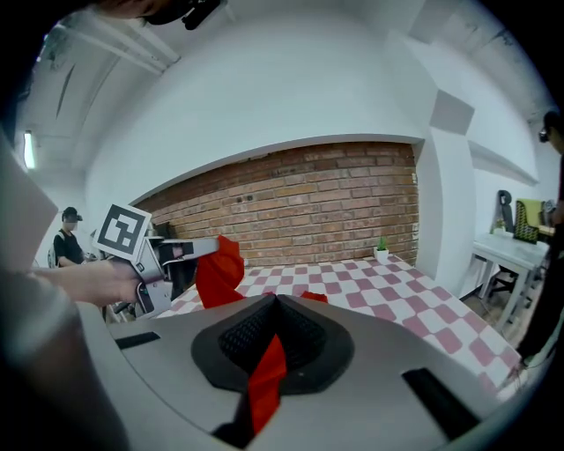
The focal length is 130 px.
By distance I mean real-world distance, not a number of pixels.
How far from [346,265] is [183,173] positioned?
1107mm

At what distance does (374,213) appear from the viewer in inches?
26.23

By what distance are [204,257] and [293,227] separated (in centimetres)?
59.3

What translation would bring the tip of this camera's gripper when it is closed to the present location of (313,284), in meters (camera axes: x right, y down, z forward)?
(0.166, 0.192, 0.456)

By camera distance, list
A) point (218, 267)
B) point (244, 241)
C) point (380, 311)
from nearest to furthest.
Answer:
point (218, 267), point (380, 311), point (244, 241)

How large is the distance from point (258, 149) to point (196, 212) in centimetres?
62.6

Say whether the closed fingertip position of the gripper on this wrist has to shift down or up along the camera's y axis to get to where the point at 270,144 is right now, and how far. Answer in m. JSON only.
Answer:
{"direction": "up", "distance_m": 0.468}

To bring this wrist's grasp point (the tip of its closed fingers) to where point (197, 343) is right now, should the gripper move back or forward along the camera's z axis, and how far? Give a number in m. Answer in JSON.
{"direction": "back", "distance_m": 0.067}

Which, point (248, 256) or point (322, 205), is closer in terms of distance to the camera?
point (322, 205)

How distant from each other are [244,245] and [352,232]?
26.13 inches

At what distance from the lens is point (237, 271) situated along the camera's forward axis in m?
0.257

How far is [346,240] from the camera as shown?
0.724 metres

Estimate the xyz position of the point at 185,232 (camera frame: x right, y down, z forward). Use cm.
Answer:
(-72.2, 1.8, 91.6)

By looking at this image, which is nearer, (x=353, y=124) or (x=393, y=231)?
(x=353, y=124)

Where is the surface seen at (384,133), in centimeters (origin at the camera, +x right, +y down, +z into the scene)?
(52.4, -47.8, 45.9)

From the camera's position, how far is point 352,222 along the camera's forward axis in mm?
701

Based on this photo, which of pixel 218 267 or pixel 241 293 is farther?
pixel 241 293

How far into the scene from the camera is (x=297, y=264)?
800mm

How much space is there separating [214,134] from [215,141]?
0.047m

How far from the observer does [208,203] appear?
0.835 metres

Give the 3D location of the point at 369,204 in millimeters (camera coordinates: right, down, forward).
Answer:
(524, -148, 664)

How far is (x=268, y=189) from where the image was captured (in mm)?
751

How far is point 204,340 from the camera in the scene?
4.0cm

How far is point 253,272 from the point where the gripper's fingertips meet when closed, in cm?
71.6

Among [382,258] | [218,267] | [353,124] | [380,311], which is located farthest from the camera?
[382,258]

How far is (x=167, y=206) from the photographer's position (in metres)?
0.910

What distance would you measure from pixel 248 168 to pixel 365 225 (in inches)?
30.16
